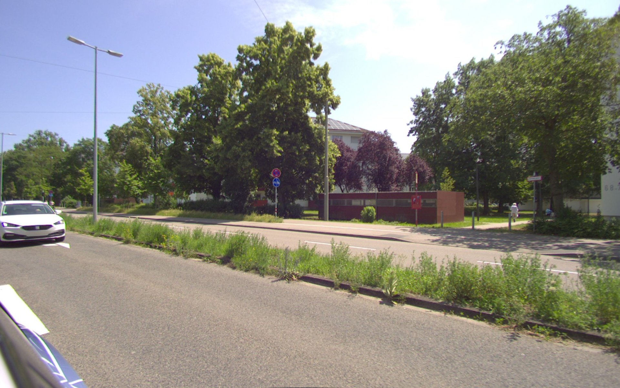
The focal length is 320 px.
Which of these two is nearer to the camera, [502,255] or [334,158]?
[502,255]

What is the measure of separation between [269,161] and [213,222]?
7.48 m

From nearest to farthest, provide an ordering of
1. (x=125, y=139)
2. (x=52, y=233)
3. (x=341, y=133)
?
1. (x=52, y=233)
2. (x=125, y=139)
3. (x=341, y=133)

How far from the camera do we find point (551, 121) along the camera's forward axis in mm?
16116

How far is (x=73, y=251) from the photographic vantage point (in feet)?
31.1

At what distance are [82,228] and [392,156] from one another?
95.3 feet

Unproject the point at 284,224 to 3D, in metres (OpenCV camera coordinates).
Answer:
(-1.40, 2.04, 21.21)

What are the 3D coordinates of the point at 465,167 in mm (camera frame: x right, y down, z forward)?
(23124, -3639, 46448)

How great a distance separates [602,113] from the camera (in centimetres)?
1478

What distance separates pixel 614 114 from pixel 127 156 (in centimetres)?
4779

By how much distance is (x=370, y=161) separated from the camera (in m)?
37.2

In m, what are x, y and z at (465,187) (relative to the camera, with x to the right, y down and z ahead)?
(22.28, -0.78, 44.77)

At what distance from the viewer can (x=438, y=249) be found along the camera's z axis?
11.0 m

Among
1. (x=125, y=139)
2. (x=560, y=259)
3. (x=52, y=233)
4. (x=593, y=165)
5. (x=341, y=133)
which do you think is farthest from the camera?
(x=341, y=133)

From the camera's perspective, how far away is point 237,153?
2582 cm

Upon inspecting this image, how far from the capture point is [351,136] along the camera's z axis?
6004 centimetres

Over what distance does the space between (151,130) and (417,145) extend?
45.4m

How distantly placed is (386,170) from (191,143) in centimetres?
2256

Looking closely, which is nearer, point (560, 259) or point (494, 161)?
point (560, 259)

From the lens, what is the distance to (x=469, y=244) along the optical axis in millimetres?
11859

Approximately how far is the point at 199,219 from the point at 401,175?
2688 cm

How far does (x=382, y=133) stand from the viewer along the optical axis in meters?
36.7

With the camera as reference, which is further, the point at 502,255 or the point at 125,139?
the point at 125,139
